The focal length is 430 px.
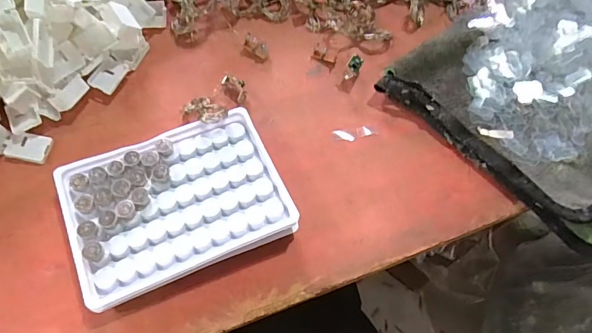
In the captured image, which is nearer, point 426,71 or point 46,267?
point 46,267

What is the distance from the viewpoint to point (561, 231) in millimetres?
288

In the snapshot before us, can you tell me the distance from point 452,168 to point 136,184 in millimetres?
211

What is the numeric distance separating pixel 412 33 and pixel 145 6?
21.5 cm

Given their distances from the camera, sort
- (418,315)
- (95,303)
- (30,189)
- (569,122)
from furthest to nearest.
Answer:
1. (418,315)
2. (569,122)
3. (30,189)
4. (95,303)

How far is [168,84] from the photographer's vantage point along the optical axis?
32.2cm

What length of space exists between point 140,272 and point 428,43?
261mm

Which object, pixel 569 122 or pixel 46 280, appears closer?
pixel 46 280

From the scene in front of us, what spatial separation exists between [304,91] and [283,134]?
0.043 metres

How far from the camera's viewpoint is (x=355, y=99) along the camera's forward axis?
324 millimetres

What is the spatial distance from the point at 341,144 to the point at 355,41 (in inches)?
3.87

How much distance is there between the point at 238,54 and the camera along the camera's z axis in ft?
1.111

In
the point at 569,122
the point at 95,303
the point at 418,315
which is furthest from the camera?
the point at 418,315

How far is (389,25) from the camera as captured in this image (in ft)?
1.185

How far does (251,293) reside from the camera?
0.827 ft

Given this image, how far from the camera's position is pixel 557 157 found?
0.299m

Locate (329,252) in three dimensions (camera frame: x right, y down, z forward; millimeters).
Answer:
(21, 54, 266)

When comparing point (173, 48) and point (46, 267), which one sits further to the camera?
point (173, 48)

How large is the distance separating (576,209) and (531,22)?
154 mm

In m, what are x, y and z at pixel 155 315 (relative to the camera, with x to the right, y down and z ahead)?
(-0.083, 0.088, 0.243)

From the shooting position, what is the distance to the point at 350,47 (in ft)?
1.138

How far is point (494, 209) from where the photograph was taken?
289 millimetres

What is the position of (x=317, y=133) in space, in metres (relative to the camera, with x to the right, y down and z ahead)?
(0.015, -0.023, 0.308)
